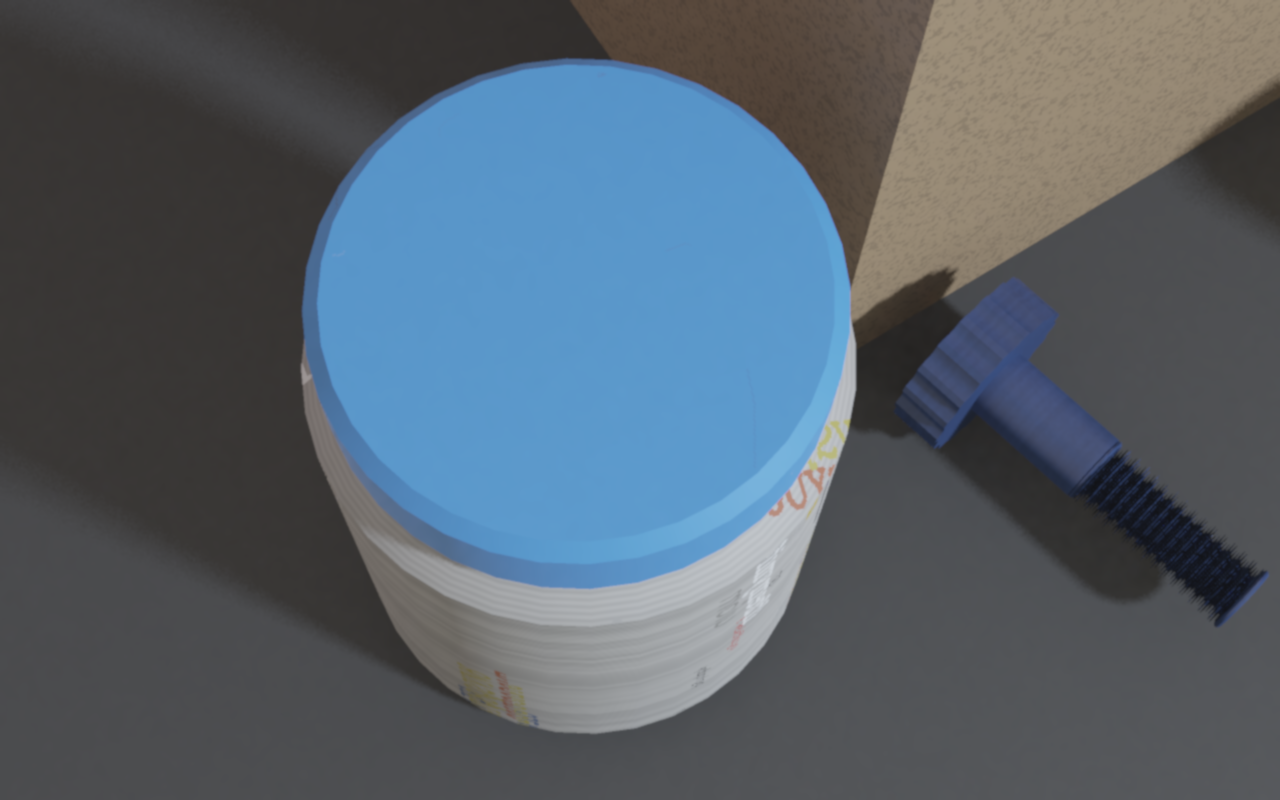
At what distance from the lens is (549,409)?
0.722 ft

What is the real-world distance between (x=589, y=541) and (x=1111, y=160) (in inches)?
5.55

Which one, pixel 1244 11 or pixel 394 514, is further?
pixel 1244 11

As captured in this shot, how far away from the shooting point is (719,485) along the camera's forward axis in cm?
21.7

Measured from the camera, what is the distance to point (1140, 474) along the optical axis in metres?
0.302

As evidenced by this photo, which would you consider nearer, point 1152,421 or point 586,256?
point 586,256

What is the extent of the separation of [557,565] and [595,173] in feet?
0.155

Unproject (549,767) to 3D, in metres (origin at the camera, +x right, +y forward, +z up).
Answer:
(-0.014, 0.301, -0.057)

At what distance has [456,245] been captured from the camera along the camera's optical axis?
8.93 inches

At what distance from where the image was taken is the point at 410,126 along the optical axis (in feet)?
0.762

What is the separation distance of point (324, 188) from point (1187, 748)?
0.554 ft

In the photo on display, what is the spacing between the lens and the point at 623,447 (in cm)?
21.9

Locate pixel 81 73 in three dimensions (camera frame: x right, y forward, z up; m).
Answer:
(-0.098, 0.341, 0.057)

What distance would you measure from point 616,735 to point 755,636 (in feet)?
0.108

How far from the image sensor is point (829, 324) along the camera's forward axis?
0.735 feet

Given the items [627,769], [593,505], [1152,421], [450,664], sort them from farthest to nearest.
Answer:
[1152,421]
[627,769]
[450,664]
[593,505]

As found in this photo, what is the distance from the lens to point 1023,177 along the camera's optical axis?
11.65 inches

